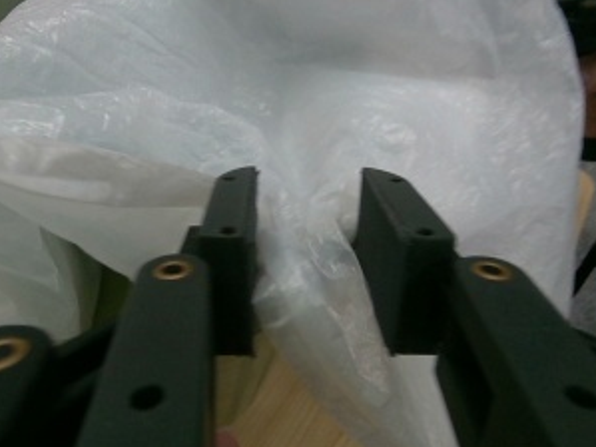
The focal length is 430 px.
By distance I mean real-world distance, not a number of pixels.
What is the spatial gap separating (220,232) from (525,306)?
0.052 meters

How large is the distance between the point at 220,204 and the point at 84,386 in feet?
0.142

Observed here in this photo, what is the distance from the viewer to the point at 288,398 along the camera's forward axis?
279mm

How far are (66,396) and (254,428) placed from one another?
22.6 cm

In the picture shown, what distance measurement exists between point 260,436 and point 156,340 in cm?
23.4

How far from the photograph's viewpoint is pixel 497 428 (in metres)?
0.058

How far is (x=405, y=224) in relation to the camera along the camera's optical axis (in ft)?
0.269

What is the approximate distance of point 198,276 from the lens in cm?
7.2

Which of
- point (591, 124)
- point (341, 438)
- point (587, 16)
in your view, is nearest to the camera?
point (587, 16)

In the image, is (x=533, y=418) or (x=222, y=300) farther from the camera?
(x=222, y=300)

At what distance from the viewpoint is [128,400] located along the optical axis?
4.9 centimetres

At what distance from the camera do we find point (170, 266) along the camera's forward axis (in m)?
0.075

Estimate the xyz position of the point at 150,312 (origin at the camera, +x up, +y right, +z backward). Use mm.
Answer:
(-13, -22, -63)

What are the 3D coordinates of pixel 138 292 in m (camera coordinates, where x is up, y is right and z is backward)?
(-0.011, -0.025, -0.068)

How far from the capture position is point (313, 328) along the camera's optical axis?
96mm

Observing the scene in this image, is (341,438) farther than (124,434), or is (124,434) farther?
(341,438)

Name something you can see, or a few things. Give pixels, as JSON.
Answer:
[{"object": "bag", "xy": [359, 76]}]

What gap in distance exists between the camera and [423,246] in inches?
3.08
